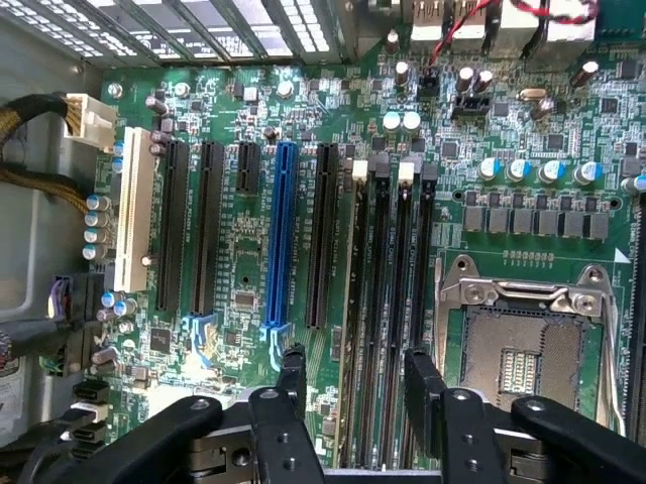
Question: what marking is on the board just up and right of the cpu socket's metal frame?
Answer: a small white triangle

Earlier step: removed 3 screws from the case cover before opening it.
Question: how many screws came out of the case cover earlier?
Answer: 3 screws were removed from the case cover.

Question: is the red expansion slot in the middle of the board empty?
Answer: There's no red slot there; the colored one in the middle is blue, and it's empty.

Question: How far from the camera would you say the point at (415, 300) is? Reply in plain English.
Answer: Roughly 18.7 cm from the viewpoint.

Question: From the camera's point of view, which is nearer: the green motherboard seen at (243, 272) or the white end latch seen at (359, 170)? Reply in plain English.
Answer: Should be the white end latch.

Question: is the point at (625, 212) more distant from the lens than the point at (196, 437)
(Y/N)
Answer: Y

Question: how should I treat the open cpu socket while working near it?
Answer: Keep the gripper and any tools off the exposed contacts inside it, since they bend easily.

